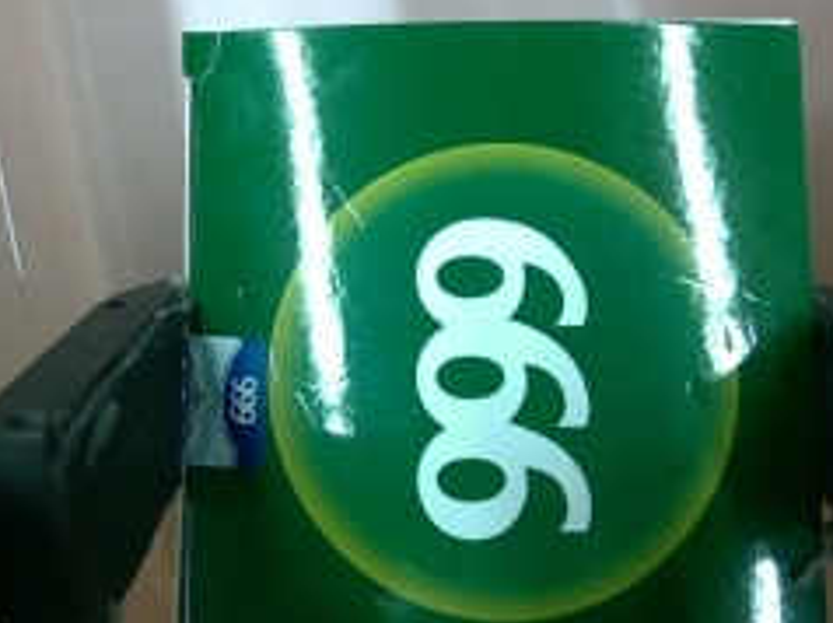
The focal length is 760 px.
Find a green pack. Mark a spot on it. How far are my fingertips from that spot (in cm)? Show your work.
Where the fingertips would meet: at (478, 327), depth ≈ 11.2 cm
Green pack: at (505, 505), depth ≈ 8.7 cm
Ahead = object depth - fingertip depth = 8.7 - 11.2 = -2.5 cm
Right of the fingertips ≈ 0.1 cm
Down from the fingertips ≈ 1.9 cm
Distance = sqrt(ahead^2 + right^2 + down^2) = sqrt((-2.5)^2 + 0.1^2 + 1.9^2) = 3.1 cm
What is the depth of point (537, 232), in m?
0.089
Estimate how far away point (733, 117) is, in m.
0.088
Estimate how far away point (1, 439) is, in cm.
6.1
